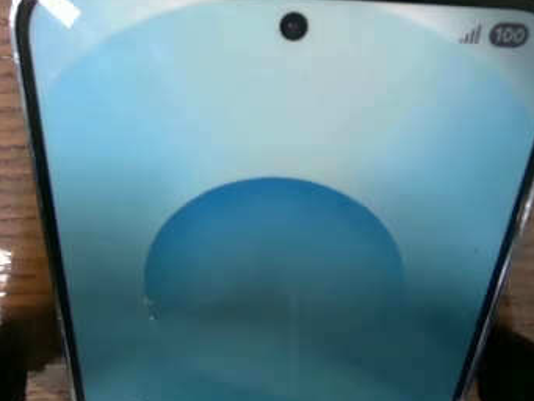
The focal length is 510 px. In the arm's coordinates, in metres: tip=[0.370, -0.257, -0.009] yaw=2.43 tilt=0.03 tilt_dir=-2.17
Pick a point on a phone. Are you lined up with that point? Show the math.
Phone: pixel (290, 126)
Where the gripper would land: (257, 356)
Error right in the picture ≈ 0.005 m
Error up in the picture ≈ 0.048 m
Picture right, in the arm's axes = (cos(yaw), sin(yaw)) = (cos(2.43), sin(2.43)) = (-0.757, 0.653)
Picture up, in the arm's axes = (-sin(yaw), cos(yaw)) = (-0.653, -0.757)
Move = error right · picture right + error up · picture up = 0.005 · (-0.757, 0.653) + 0.048 · (-0.653, -0.757) = (-0.035, -0.033) m
Goal = tip + move = (0.370, -0.257) + (-0.035, -0.033) = (0.335, -0.290) m
Length of the move = √((-0.035)² + (-0.033)²) = 0.048 m
Lined up (within 0.02 m)? 0.048 ≥ 0.02, so no
